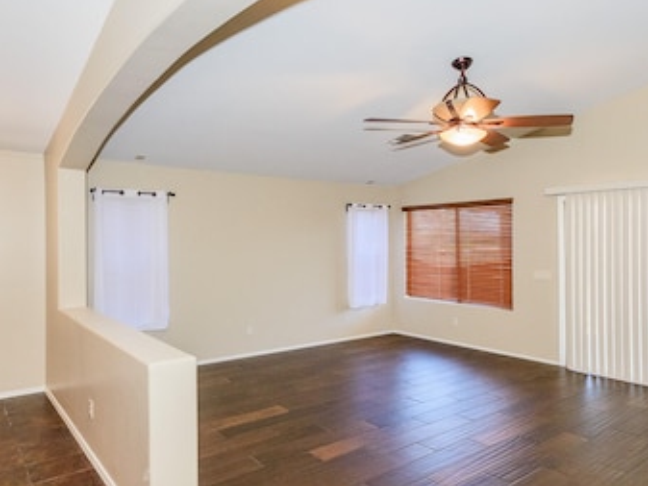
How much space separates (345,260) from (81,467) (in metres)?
4.61

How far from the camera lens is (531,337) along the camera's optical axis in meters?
5.84

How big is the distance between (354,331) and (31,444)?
4624 millimetres

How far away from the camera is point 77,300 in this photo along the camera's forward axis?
14.0 ft

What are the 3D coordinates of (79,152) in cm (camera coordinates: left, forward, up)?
(190, 368, 69)

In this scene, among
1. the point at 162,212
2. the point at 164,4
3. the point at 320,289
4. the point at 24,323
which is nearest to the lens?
the point at 164,4

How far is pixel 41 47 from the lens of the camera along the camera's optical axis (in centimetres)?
261

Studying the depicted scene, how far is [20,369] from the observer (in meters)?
4.60

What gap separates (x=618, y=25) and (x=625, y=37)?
0.29 m

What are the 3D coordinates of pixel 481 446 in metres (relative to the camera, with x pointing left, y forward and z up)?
(-1.14, 3.42, -1.48)

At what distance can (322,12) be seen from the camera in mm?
2928

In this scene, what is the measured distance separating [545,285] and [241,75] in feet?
13.9

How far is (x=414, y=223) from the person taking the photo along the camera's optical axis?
7591 mm

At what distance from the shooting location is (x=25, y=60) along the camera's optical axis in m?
2.75

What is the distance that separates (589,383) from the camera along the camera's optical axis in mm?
4894

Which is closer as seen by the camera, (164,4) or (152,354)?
(164,4)

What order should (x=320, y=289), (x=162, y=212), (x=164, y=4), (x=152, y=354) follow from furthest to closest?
1. (x=320, y=289)
2. (x=162, y=212)
3. (x=152, y=354)
4. (x=164, y=4)

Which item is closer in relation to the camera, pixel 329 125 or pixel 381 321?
pixel 329 125

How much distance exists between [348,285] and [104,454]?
14.7 ft

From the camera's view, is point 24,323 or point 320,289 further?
point 320,289

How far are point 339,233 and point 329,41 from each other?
159 inches

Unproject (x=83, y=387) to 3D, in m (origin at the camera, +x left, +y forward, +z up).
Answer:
(1.75, 3.41, -1.05)

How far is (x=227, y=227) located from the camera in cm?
609
